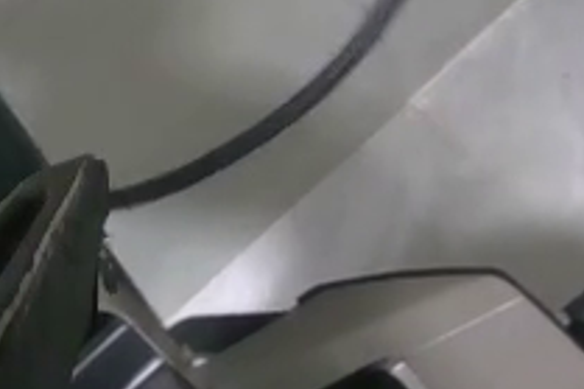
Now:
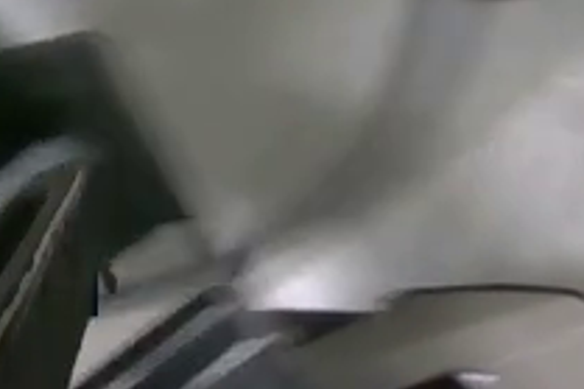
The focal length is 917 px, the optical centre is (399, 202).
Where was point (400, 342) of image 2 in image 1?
[317, 340]
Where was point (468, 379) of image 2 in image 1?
[392, 369]
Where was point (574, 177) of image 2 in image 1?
[485, 148]
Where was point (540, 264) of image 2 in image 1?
[458, 239]
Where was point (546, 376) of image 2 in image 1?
[466, 359]
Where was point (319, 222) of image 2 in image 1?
[233, 218]
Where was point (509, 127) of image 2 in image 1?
[417, 102]
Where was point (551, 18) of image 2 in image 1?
out of view
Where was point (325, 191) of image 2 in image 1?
[234, 187]
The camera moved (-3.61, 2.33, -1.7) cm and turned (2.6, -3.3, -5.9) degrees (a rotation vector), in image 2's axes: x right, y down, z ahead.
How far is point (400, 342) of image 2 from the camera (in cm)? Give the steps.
Same point in image 1: (317, 340)
Lens distortion: small
Without the rotation = (317, 340) rotated by (-2.6, 3.3, 5.9) degrees = (354, 376)
Shift in x = 354 − 400 = -46 px
Pixels from centre = 354 − 399 = -45 px
Depth = (focal length × move right − pixels from centre × move ahead) ÷ shift = (917 × (-3.61) − (-45) × (-1.7)) ÷ (-46) = (-3310.37 − 76.5) ÷ (-46) = -3386.87 ÷ (-46) = 73.6 cm
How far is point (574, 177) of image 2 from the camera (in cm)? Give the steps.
Same point in image 1: (485, 148)
Lens distortion: small
Without the rotation = (485, 148) rotated by (-2.6, 3.3, 5.9) degrees = (541, 201)
Shift in x = 541 − 574 = -33 px
Pixels from centre = 541 − 399 = 142 px
Depth = (focal length × move right − pixels from centre × move ahead) ÷ shift = (917 × (-3.61) − 142 × (-1.7)) ÷ (-33) = (-3310.37 − (-241.4)) ÷ (-33) = -3068.97 ÷ (-33) = 93.0 cm
